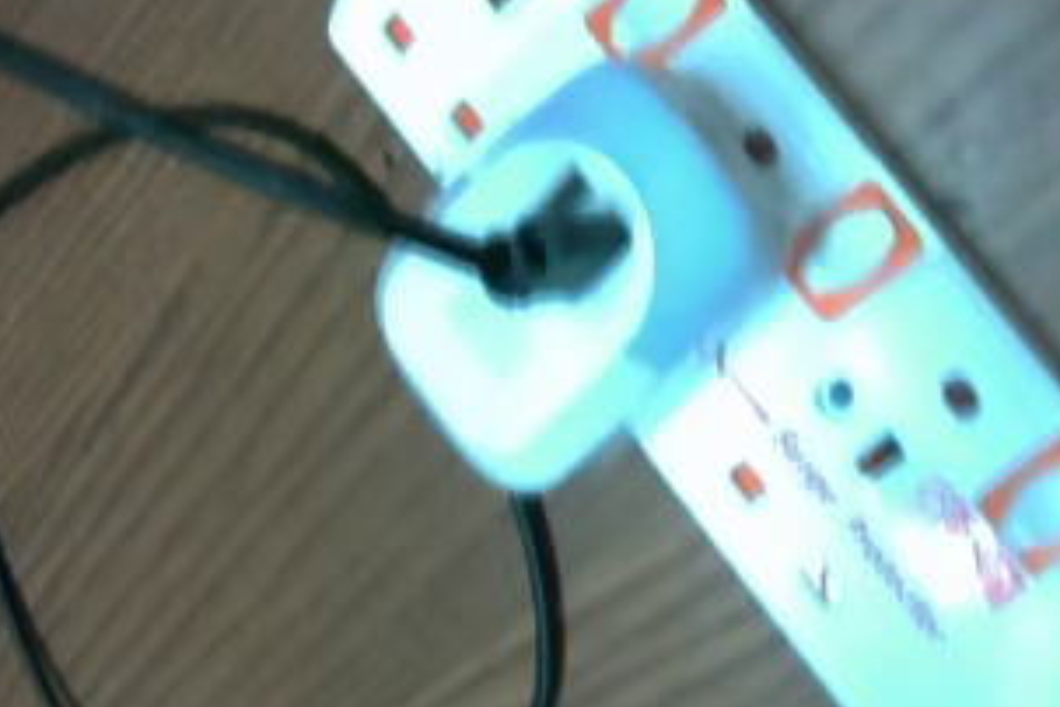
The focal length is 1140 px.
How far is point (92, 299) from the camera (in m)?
0.298
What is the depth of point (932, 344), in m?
0.191
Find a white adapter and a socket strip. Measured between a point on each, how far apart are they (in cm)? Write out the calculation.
White adapter: pixel (536, 376), depth ≈ 18.3 cm
Socket strip: pixel (988, 589), depth ≈ 19.2 cm
Difference across the image ≈ 8.3 cm
Depth difference = 19.2 - 18.3 = 0.9 cm
Straight-line distance = sqrt(difference across the image^2 + depth difference^2) = sqrt(8.3^2 + 0.9^2) = 8.3 cm
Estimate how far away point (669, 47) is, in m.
0.197
